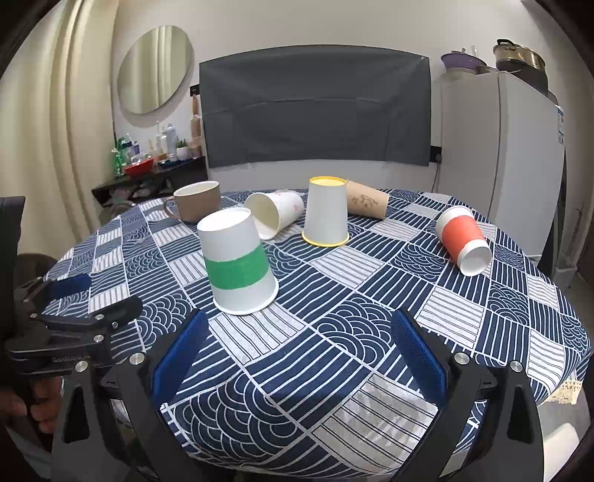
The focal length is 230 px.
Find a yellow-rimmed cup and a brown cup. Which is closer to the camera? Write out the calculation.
Yellow-rimmed cup: pixel (326, 211), depth ≈ 31.9 cm
Brown cup: pixel (367, 202), depth ≈ 39.9 cm
Compare the depths: 31.9 < 39.9
Answer: yellow-rimmed cup
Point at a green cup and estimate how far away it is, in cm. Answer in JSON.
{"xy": [237, 265], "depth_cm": 20.2}
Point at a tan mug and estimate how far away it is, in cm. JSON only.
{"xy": [196, 200], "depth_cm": 40.5}
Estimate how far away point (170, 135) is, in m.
1.012
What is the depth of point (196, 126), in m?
1.009
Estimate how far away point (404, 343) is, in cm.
9.3
